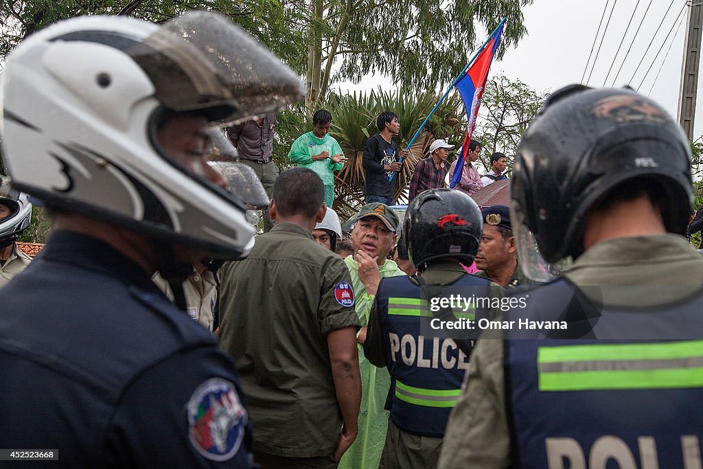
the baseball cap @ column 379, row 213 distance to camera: 16.2 feet
